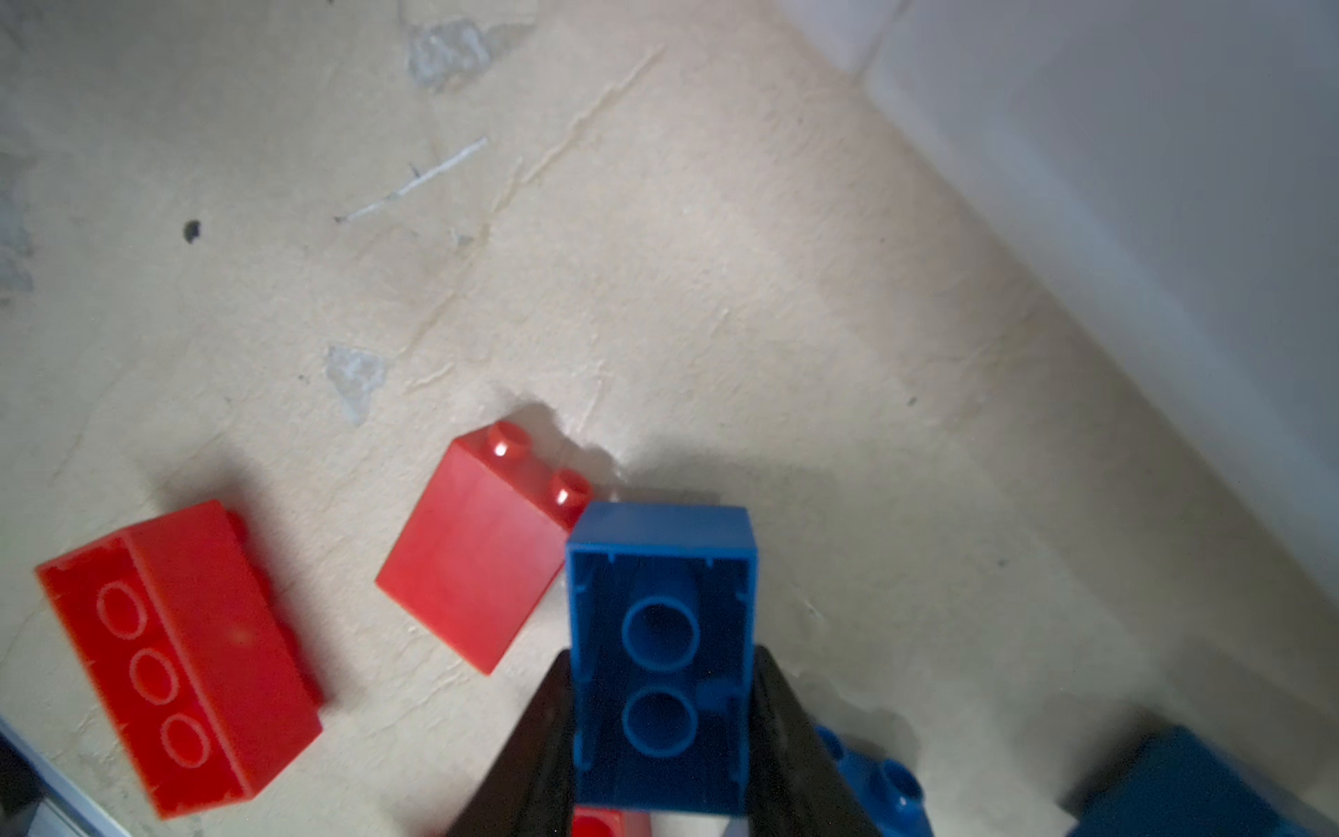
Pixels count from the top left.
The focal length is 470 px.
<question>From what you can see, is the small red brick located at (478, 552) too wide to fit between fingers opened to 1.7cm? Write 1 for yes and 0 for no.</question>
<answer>1</answer>
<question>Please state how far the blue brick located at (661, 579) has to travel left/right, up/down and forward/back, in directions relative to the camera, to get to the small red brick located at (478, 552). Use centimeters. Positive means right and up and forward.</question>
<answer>(-3.8, +0.1, +1.3)</answer>
